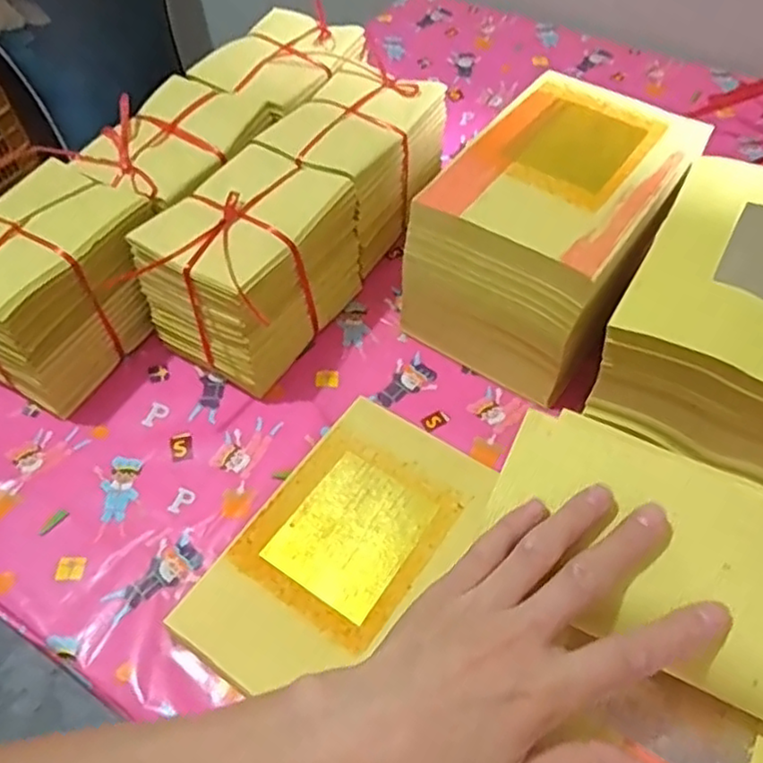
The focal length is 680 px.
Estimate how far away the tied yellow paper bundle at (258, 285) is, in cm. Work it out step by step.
Edges: (338, 173), (176, 352)
Actual span ≈ 22.0 cm
Apparent span = sqrt((338 - 176)^2 + (352 - 173)^2) = 241 px
Distance = focal length * actual span / apparent span = 680 * 22.0 / 241 = 62.1 cm
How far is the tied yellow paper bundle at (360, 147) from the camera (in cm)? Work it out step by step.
Edges: (346, 62), (362, 278)
Actual span ≈ 22.1 cm
Apparent span = sqrt((362 - 346)^2 + (278 - 62)^2) = 217 px
Distance = focal length * actual span / apparent span = 680 * 22.1 / 217 = 69.3 cm
